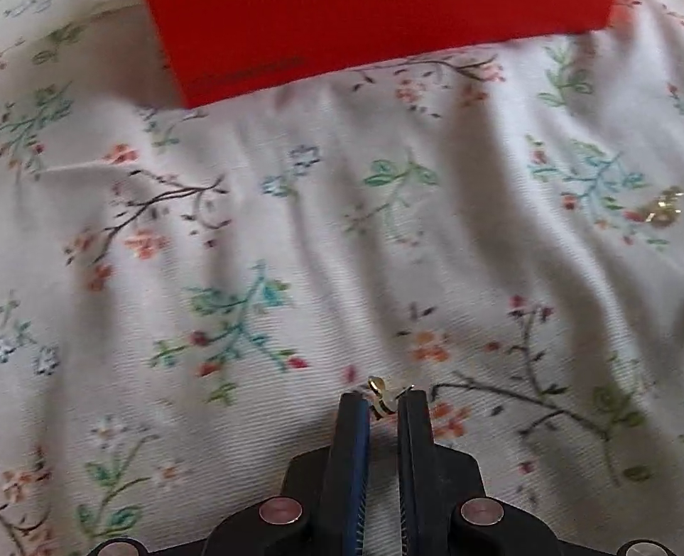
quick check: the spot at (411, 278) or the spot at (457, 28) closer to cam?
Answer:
The spot at (411, 278)
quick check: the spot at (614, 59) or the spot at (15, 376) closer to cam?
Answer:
The spot at (15, 376)
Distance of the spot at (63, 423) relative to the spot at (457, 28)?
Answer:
18.8 cm
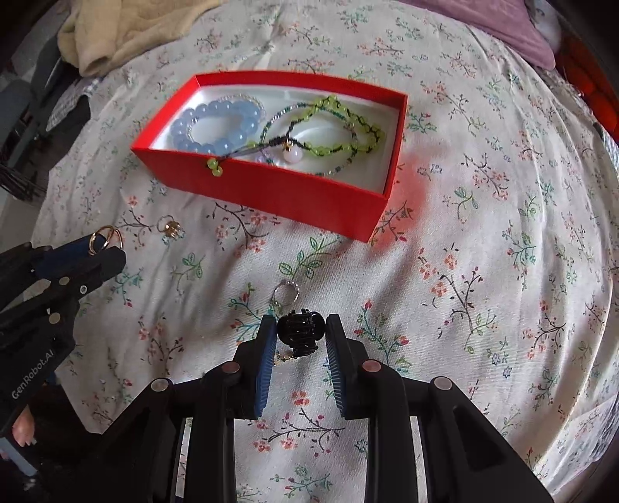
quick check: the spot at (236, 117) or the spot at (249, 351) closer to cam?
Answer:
The spot at (249, 351)
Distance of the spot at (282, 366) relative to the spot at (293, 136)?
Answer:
14.9 cm
